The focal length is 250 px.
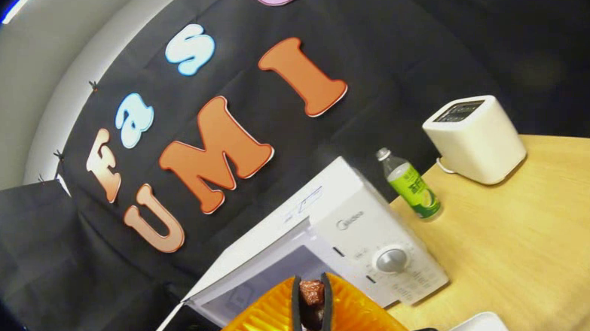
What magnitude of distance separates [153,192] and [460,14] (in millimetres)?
1368

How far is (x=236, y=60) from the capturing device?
0.735m

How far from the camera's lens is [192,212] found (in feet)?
2.829

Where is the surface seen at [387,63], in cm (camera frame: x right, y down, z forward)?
(29.3, -37.4, 67.1)

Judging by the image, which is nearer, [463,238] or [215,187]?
[463,238]

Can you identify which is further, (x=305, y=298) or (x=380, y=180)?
(x=380, y=180)

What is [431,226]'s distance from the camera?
0.449 m

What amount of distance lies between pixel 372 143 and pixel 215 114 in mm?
521

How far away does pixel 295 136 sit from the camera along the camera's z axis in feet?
2.465

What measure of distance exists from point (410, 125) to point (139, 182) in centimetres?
106.9

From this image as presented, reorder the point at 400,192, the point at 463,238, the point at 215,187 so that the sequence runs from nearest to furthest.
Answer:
the point at 463,238
the point at 400,192
the point at 215,187

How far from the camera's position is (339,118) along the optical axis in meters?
0.723

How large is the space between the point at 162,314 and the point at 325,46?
154.7 centimetres

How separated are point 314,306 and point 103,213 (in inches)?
49.42

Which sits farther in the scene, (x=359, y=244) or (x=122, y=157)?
(x=122, y=157)

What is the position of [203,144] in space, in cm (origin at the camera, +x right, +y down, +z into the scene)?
(-31.9, -8.2, 79.1)

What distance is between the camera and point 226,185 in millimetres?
808

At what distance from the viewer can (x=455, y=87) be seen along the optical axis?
651 mm

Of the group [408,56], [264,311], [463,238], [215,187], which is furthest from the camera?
[215,187]

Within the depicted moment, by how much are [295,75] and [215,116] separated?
301mm

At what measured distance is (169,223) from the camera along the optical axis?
892mm

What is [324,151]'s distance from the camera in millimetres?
739

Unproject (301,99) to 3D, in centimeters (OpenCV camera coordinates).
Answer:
(1.7, -23.4, 73.1)
